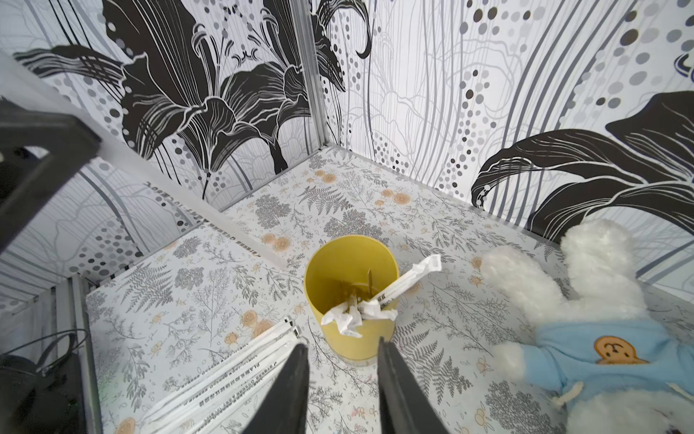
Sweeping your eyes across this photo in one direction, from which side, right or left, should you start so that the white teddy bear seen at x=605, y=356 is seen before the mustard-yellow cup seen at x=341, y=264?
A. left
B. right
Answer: B
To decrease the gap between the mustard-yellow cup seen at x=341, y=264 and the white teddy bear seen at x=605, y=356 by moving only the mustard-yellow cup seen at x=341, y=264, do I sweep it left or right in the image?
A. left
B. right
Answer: B
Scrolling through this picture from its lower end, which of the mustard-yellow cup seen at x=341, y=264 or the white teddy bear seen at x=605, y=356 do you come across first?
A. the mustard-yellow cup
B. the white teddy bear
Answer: B
